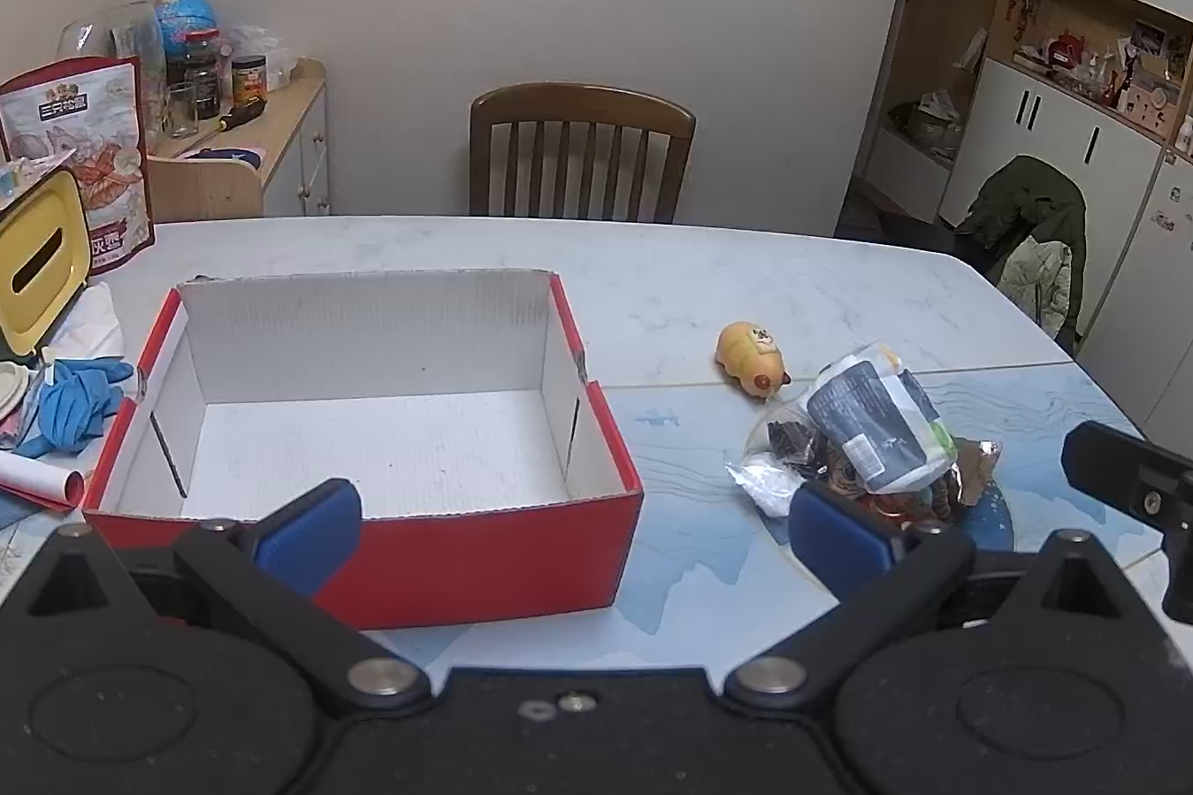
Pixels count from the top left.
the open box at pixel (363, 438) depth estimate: 45.3 cm
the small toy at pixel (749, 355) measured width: 5.0 cm
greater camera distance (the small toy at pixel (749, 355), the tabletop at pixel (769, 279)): The tabletop
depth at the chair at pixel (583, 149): 132.6 cm
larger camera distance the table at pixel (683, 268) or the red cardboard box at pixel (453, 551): The table
